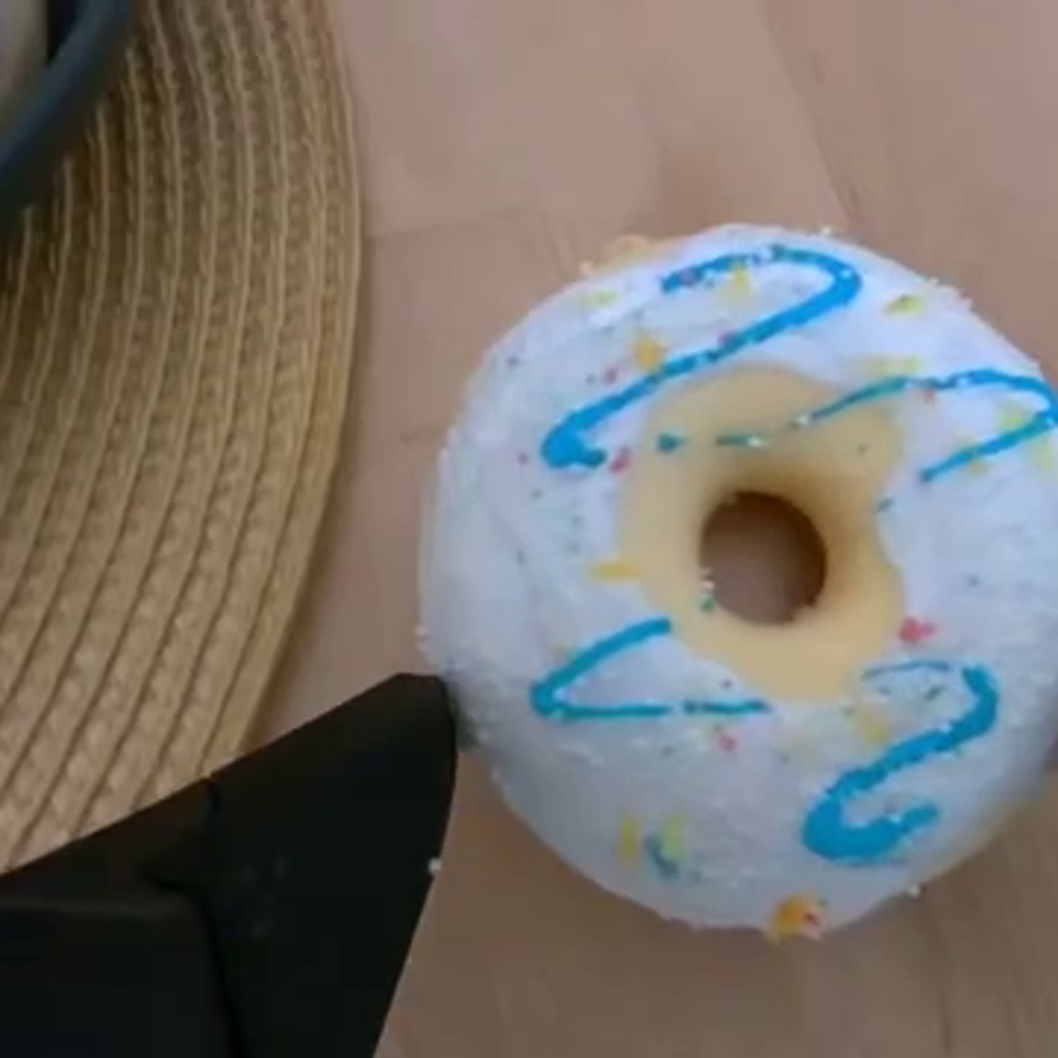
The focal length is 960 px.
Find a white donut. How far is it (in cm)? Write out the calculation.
Location: (759, 768)
Endpoints: (602, 275), (934, 874)
Size in the image = sqrt((934 - 602)**2 + (874 - 275)**2) = 685 px
Real size ~ 7.2 cm
Distance = focal length * real size / size in the image = 960 * 7.2 / 685 = 10.1 cm
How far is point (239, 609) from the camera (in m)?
0.12
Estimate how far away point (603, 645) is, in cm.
9.5
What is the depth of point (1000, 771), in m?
0.10
